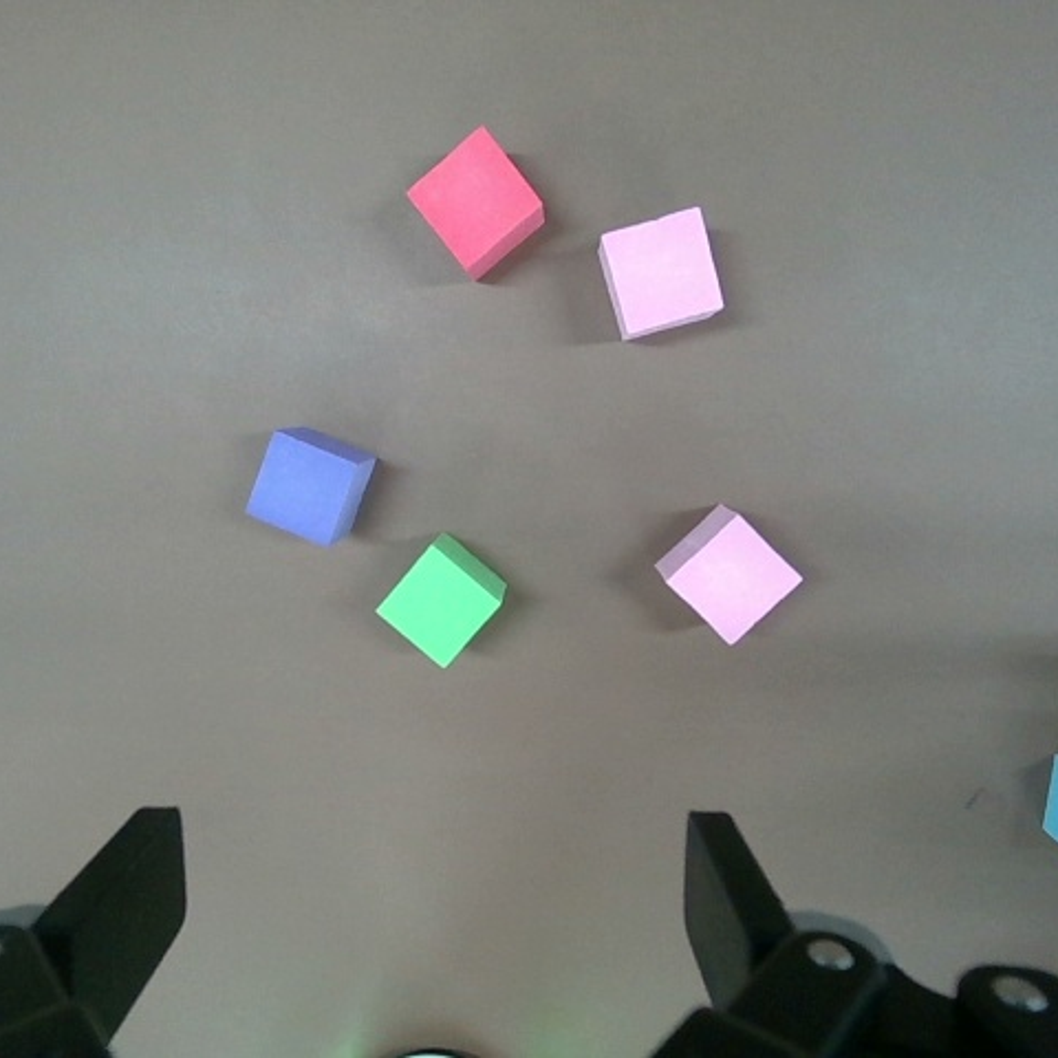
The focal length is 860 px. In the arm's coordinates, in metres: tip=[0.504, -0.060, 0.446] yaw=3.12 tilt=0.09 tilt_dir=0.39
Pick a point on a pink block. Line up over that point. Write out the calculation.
Pink block: at (477, 203)
Spot straight below the gripper: (526, 545)
Gap right in the picture ≈ -0.024 m
Gap up in the picture ≈ 0.220 m
Picture right, in the arm's axes = (cos(yaw), sin(yaw)) = (cos(3.12), sin(3.12)) = (-1.000, 0.022)
Picture up, in the arm's axes = (-sin(yaw), cos(yaw)) = (-0.022, -1.000)
Move = gap right × picture right + gap up × picture up = -0.024 × (-1.000, 0.022) + 0.220 × (-0.022, -1.000) = (0.019, -0.221) m
Goal = tip + move = (0.504, -0.060) + (0.019, -0.221) = (0.523, -0.281) m
Length of the move = √(0.019² + (-0.221)²) = 0.222 m
Already lined up (within 0.02 m)? 0.222 ≥ 0.02, so no
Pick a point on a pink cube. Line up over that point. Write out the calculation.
Pink cube: at (724, 567)
Spot straight below the gripper: (526, 545)
Gap right in the picture ≈ 0.127 m
Gap up in the picture ≈ -0.007 m
Picture right, in the arm's axes = (cos(yaw), sin(yaw)) = (cos(3.12), sin(3.12)) = (-1.000, 0.022)
Picture up, in the arm's axes = (-sin(yaw), cos(yaw)) = (-0.022, -1.000)
Move = gap right × picture right + gap up × picture up = 0.127 × (-1.000, 0.022) + (-0.007) × (-0.022, -1.000) = (-0.127, 0.010) m
Goal = tip + move = (0.504, -0.060) + (-0.127, 0.010) = (0.377, -0.050) m
Length of the move = √((-0.127)² + 0.010²) = 0.127 m
Already lined up (within 0.02 m)? 0.127 ≥ 0.02, so no
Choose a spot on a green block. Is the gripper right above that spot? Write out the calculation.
Green block: at (448, 594)
Spot straight below the gripper: (526, 545)
Gap right in the picture ≈ -0.050 m
Gap up in the picture ≈ -0.023 m
Picture right, in the arm's axes = (cos(yaw), sin(yaw)) = (cos(3.12), sin(3.12)) = (-1.000, 0.022)
Picture up, in the arm's axes = (-sin(yaw), cos(yaw)) = (-0.022, -1.000)
Move = gap right × picture right + gap up × picture up = -0.050 × (-1.000, 0.022) + (-0.023) × (-0.022, -1.000) = (0.051, 0.022) m
Goal = tip + move = (0.504, -0.060) + (0.051, 0.022) = (0.555, -0.038) m
Length of the move = √(0.051² + 0.022²) = 0.056 m
Lined up (within 0.02 m)? 0.056 ≥ 0.02, so no
